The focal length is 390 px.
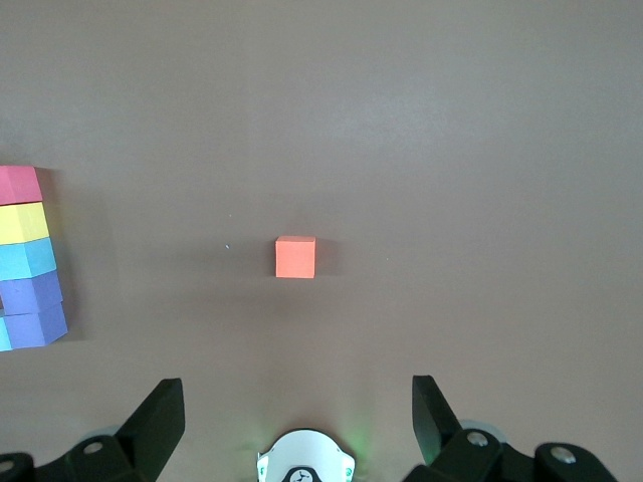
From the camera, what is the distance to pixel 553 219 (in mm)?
668

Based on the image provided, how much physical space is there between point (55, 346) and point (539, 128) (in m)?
0.95

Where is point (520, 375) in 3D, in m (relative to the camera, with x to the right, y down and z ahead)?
(0.369, 0.248, 0.723)

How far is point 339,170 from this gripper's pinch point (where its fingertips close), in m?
0.53

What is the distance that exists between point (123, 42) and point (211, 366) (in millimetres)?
578

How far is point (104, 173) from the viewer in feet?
2.18

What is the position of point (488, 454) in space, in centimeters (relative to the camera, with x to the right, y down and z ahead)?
(4.2, 5.4, 9.8)

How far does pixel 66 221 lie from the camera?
681 mm

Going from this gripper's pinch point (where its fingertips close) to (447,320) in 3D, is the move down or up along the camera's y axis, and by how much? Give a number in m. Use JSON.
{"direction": "down", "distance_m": 0.083}

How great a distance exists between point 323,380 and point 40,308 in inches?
19.97

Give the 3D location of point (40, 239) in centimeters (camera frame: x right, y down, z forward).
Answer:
(-48.8, -0.5, 66.4)

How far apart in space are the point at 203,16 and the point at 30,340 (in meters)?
0.61

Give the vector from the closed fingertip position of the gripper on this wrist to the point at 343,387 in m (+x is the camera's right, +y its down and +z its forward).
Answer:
(0.047, 0.213, 0.569)

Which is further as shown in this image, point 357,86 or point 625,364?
point 625,364

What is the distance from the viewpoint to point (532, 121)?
2.096ft

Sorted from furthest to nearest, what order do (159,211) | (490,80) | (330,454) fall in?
(330,454)
(159,211)
(490,80)

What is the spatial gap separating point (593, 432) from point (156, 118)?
0.99 meters

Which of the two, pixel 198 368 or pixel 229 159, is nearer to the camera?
pixel 229 159

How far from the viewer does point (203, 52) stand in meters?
0.63

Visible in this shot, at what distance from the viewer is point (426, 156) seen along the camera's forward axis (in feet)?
2.14

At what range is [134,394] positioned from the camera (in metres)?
0.74

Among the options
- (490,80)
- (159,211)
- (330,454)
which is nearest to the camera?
(490,80)

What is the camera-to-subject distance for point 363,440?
75.3 cm

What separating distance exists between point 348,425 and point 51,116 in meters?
0.76

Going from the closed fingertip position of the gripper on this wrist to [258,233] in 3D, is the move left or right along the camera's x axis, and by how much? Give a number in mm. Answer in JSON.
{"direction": "left", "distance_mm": 103}

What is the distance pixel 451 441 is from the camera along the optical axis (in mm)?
109
